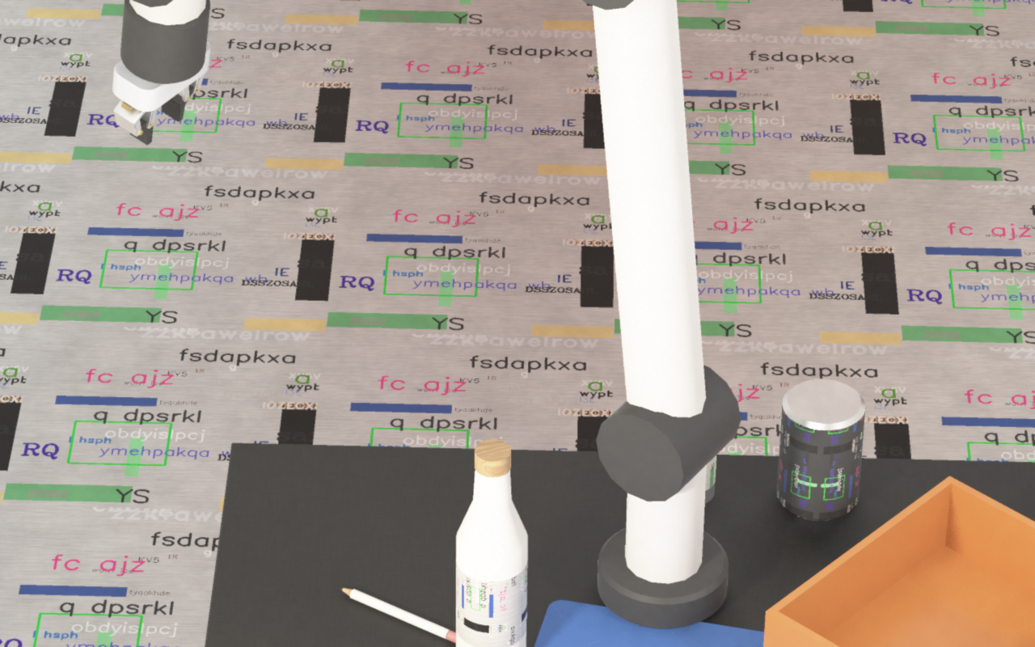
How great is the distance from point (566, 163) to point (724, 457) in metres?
1.504

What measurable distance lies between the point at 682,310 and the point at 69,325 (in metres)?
1.671

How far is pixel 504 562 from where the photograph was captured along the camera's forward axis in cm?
342.0

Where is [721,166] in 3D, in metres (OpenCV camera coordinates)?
(0.260, -0.200, 5.218)

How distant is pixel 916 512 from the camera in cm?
358.0

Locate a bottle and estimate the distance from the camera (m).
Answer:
(492, 558), 3.416 m

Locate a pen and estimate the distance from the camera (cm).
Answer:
(401,614), 356.1 cm

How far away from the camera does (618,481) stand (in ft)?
11.460

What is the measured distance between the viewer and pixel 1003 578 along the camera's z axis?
142.24 inches

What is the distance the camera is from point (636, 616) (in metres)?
3.551

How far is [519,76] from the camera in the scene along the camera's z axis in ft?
17.662

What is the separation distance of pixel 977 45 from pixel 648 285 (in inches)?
85.23

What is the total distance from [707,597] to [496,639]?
202mm

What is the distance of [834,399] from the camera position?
364.8 centimetres

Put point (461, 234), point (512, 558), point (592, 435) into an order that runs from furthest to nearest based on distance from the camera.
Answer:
point (461, 234) > point (592, 435) > point (512, 558)

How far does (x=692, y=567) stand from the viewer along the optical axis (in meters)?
3.557

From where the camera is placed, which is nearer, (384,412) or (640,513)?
(640,513)

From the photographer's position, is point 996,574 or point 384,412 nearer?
point 996,574

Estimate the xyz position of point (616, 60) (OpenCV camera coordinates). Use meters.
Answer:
(0.079, -0.210, 3.271)
